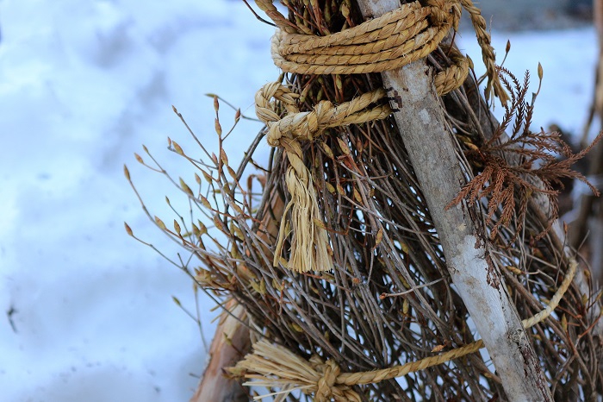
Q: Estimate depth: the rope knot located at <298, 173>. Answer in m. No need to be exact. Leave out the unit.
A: 0.95
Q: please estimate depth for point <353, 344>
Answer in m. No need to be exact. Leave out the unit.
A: 1.04
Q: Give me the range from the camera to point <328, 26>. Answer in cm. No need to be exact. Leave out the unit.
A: 94
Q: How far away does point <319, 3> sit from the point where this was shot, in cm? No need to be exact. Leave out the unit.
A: 93
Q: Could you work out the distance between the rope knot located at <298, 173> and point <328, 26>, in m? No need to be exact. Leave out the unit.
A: 0.15
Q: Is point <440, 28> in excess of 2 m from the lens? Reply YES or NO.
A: NO
